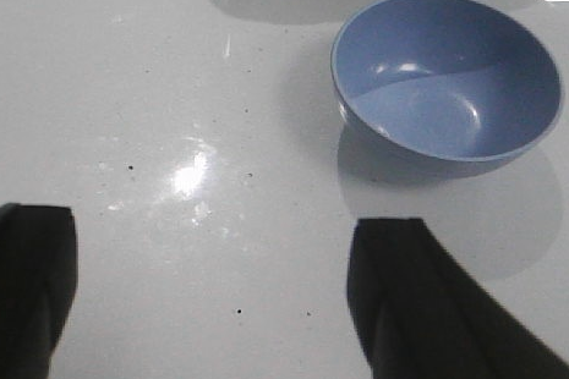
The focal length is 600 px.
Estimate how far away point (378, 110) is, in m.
0.411
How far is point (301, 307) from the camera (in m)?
0.333
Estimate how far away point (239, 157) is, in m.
0.393
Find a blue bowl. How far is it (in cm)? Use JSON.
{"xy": [443, 80], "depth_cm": 42.1}
